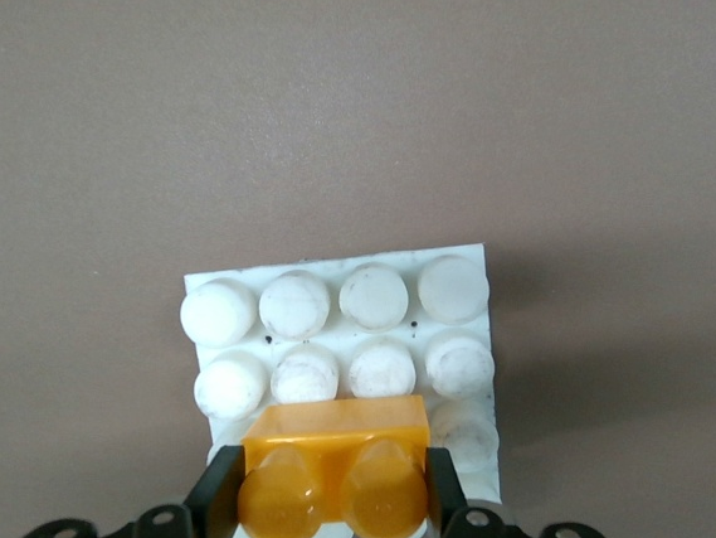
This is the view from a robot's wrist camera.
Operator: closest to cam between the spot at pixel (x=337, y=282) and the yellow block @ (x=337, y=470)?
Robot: the yellow block @ (x=337, y=470)
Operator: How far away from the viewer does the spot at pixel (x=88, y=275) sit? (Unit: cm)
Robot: 21 cm
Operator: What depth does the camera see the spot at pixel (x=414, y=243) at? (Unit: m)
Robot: 0.21 m
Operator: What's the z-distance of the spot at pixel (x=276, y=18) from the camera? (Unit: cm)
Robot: 19 cm
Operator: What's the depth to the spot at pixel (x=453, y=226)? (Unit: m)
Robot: 0.20 m
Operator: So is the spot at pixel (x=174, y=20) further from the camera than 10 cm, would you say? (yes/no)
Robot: yes
